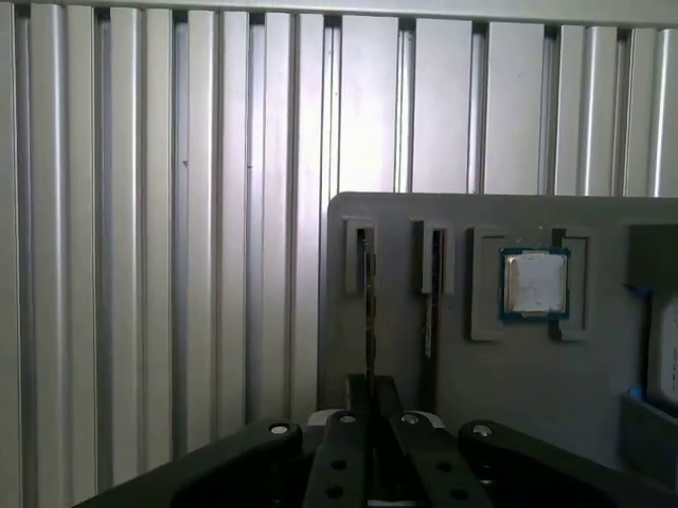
[request] Is the square processor chip too broad to fit between fingers with a 5.3 cm opening? Reply YES or NO.
[reply] NO
[request] Which way in the image, up or down, should the robot move the grey fixture plate at column 552, row 381 to put it at the square processor chip?
[reply] up
